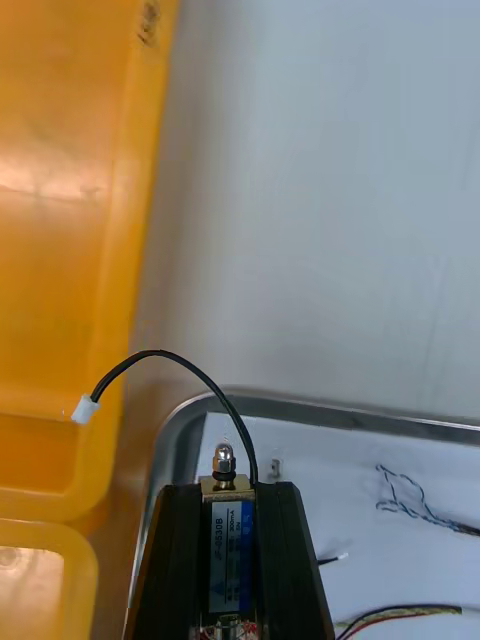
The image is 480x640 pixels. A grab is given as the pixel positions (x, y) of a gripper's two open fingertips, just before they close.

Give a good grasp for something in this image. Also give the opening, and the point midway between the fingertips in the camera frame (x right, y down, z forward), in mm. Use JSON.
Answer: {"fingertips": [[72, 369], [128, 409]], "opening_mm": 30, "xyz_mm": [-56, 34, 169]}

